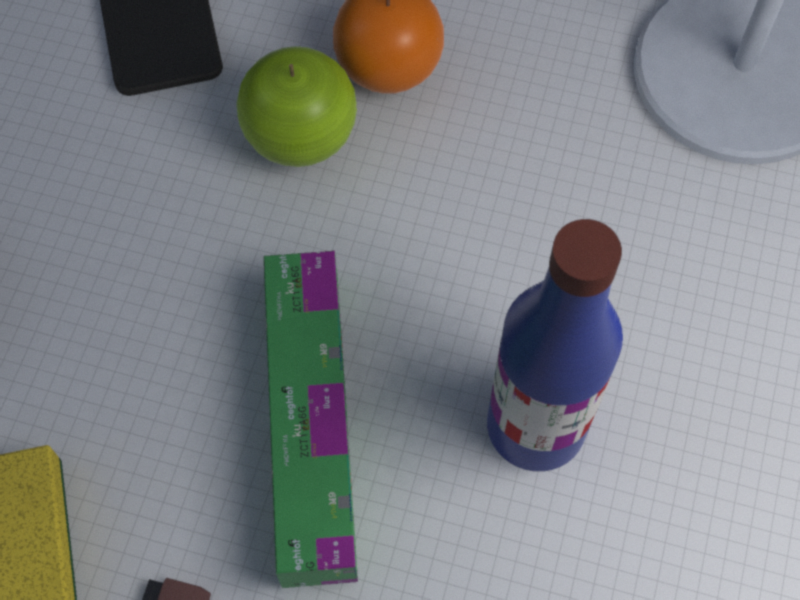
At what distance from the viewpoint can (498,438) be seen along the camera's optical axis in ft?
2.392

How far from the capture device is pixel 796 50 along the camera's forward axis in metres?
0.850

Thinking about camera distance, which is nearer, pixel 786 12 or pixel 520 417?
pixel 520 417

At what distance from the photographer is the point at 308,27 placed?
2.877 feet

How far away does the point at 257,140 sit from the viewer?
0.789 meters

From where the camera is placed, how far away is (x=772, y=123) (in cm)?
82.6

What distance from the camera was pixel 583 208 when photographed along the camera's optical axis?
2.679 ft

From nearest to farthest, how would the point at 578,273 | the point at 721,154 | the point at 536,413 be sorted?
the point at 578,273
the point at 536,413
the point at 721,154

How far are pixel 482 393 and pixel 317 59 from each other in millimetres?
232

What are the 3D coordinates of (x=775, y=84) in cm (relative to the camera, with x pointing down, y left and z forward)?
(-14.4, -25.0, 83.9)

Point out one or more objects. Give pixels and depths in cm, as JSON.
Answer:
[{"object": "bottle", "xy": [557, 352], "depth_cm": 59.9}]

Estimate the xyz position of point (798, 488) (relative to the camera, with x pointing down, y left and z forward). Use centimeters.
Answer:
(11.1, -23.4, 73.8)

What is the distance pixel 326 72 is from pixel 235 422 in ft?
0.732

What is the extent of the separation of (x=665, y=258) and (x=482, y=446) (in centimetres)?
17.3

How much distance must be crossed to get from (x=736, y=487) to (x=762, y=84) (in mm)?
277

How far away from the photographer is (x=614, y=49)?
2.849 ft

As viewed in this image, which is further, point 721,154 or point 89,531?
point 721,154

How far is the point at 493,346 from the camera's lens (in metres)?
0.776
